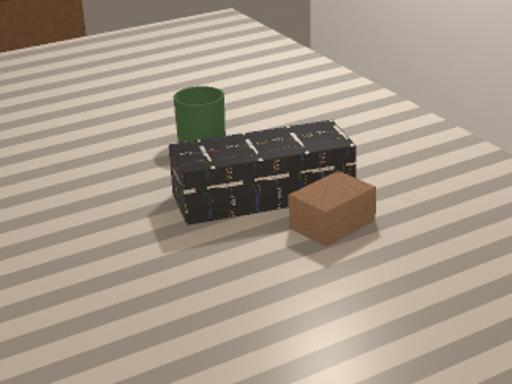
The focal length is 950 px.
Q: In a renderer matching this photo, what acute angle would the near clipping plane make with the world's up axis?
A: About 28°.
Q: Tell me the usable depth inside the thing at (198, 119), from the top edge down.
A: About 6.7 centimeters.
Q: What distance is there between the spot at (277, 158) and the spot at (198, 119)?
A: About 18.2 centimeters.
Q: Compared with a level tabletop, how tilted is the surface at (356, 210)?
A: About 90°.
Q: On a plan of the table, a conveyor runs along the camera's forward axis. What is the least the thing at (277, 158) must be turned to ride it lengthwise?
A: About 75°.
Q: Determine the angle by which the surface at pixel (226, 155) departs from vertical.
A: About 90°.
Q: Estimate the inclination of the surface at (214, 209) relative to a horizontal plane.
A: About 90°.
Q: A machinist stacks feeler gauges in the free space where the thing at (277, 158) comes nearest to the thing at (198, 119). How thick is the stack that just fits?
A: About 9.1 centimeters.
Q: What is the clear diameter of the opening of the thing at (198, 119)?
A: About 6.1 centimeters.
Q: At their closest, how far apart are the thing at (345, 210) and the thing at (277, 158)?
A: About 1.0 centimeters.
